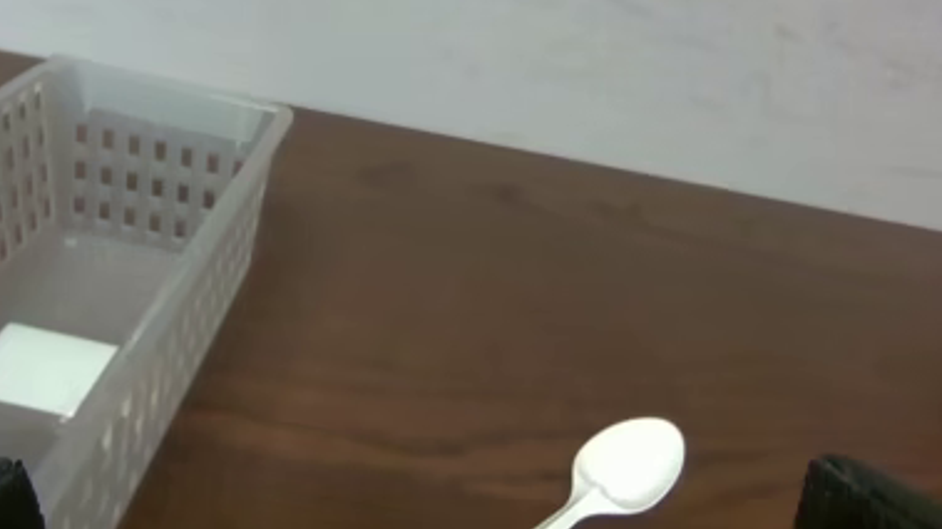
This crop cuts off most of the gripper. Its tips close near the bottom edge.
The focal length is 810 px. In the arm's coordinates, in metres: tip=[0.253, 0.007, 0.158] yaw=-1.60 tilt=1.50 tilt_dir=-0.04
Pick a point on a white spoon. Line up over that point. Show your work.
White spoon: at (635, 455)
Going straight down, the gripper lands: below the picture
Error right in the picture ≈ 0.126 m
Error up in the picture ≈ 0.188 m
Picture right, in the arm's axes = (cos(yaw), sin(yaw)) = (cos(-1.60), sin(-1.60)) = (-0.029, -1.000)
Picture up, in the arm's axes = (-sin(yaw), cos(yaw)) = (1.000, -0.029)
Move = error right × picture right + error up × picture up = 0.126 × (-0.029, -1.000) + 0.188 × (1.000, -0.029) = (0.184, -0.131) m
Goal = tip + move = (0.253, 0.007) + (0.184, -0.131) = (0.437, -0.124) m
Distance to move = √(0.184² + (-0.131)²) = 0.226 m
Lined up before the move (within 0.02 m)? 0.226 ≥ 0.02, so no
